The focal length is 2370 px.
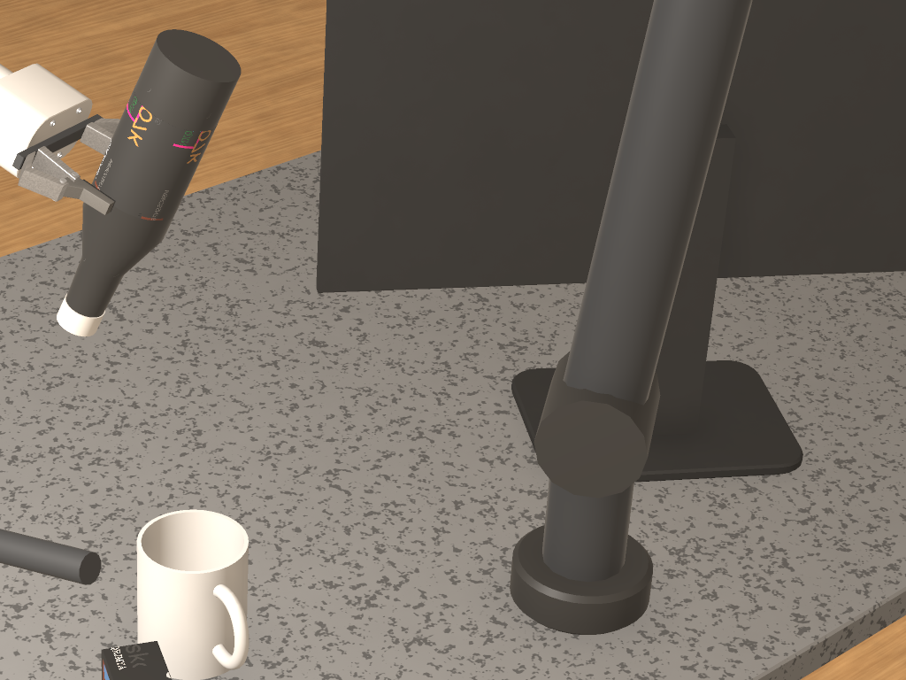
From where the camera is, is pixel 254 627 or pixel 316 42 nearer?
pixel 254 627

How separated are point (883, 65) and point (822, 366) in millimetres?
339

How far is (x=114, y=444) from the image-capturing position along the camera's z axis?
191.4 cm

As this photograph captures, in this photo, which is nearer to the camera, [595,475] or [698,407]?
[595,475]

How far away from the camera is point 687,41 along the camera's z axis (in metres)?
1.512

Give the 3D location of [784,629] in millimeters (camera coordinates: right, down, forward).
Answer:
(245, 214, 1754)

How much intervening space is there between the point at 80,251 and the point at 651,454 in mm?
596

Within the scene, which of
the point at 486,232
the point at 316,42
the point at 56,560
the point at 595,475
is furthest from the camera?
the point at 316,42

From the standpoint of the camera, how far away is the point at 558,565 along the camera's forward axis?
5.685 feet

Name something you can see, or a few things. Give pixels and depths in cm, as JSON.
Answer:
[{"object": "monitor", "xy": [529, 157], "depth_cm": 183.5}, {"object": "bottle", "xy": [149, 166], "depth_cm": 157.6}]

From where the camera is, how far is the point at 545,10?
5.821 feet

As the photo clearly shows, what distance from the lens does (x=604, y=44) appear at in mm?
1798

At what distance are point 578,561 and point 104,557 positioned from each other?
14.07 inches

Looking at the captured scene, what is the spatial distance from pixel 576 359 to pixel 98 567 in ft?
1.187

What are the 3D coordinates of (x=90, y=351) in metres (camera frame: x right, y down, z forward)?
(-0.312, 0.010, 2.039)

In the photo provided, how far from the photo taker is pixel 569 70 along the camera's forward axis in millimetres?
1803

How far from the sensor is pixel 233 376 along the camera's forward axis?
201.6 cm

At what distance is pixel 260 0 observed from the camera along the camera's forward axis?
451.7 cm
